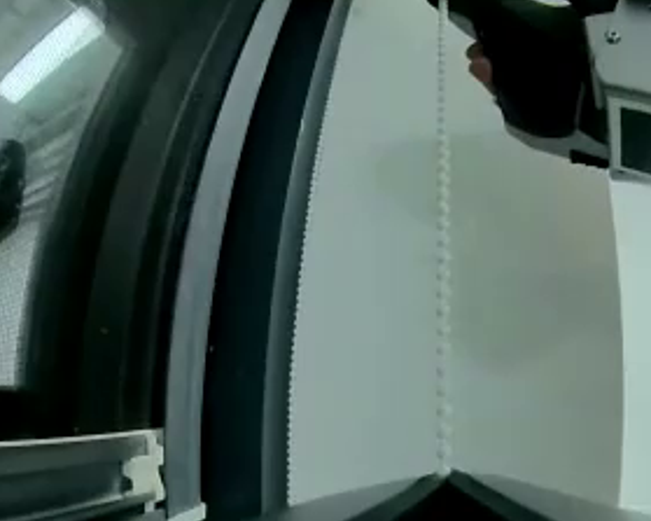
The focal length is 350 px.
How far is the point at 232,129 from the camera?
276 mm

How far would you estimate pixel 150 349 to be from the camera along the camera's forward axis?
0.755 feet

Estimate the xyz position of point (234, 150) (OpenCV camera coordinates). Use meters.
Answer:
(-0.071, -0.083, 0.280)

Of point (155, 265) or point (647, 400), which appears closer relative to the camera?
point (155, 265)

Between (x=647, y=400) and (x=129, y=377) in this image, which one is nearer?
(x=129, y=377)

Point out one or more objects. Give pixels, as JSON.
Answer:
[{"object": "chain", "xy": [442, 272]}]

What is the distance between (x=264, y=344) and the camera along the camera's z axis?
251 mm

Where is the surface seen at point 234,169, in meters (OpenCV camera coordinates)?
(-0.070, -0.069, 0.280)

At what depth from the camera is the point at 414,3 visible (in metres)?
0.340

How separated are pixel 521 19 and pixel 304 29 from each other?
0.238 m

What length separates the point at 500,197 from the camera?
0.800 feet

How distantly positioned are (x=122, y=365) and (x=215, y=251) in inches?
3.90

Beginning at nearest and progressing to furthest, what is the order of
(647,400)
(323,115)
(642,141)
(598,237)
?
(642,141)
(598,237)
(323,115)
(647,400)

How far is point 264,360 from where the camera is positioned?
9.75 inches

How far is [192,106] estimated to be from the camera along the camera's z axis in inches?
10.56

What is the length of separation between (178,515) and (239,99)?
11.84 inches

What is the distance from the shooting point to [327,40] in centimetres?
32.5

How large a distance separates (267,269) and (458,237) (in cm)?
14.3
